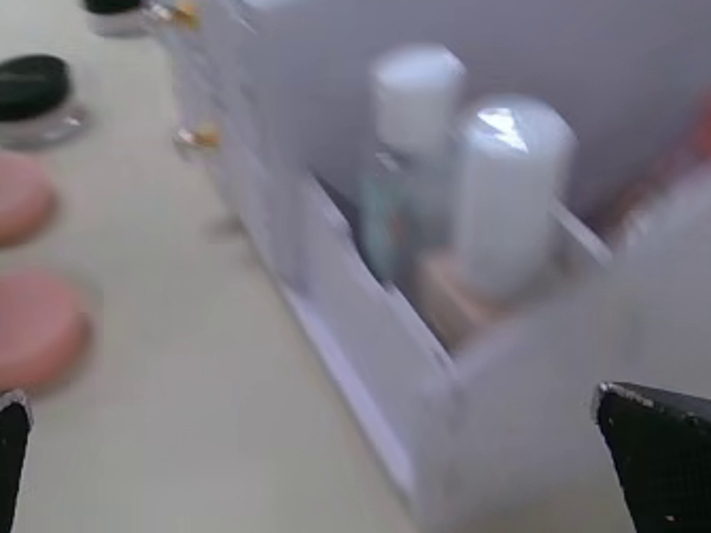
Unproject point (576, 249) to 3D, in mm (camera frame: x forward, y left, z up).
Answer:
(211, -52, 4)

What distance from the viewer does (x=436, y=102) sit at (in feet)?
0.75

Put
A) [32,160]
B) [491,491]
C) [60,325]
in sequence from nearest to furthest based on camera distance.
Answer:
[491,491] < [60,325] < [32,160]

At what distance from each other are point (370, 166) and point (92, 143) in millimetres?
228

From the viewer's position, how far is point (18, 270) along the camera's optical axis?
0.34 m

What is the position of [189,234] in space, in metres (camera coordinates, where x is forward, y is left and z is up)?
(0.370, 0.073, 0.014)

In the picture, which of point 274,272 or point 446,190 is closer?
point 446,190

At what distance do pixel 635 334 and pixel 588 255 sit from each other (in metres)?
0.04

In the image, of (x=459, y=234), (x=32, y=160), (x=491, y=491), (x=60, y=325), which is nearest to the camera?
(x=459, y=234)

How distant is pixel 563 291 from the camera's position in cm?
21.1

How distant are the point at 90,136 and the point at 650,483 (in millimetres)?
395

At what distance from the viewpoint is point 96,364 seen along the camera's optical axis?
1.022 feet

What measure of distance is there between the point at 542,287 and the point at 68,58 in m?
0.39

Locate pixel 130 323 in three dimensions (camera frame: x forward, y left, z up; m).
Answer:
(0.328, 0.090, -0.022)

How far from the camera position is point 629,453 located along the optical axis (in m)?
0.10

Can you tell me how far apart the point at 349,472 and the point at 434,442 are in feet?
0.17

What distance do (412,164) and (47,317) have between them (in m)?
0.16

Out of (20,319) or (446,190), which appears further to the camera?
(20,319)

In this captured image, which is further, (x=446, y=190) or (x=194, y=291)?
(x=194, y=291)

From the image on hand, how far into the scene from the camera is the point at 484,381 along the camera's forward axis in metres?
0.22

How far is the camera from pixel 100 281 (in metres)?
0.35

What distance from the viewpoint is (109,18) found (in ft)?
1.69

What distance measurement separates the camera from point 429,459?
23.5 centimetres
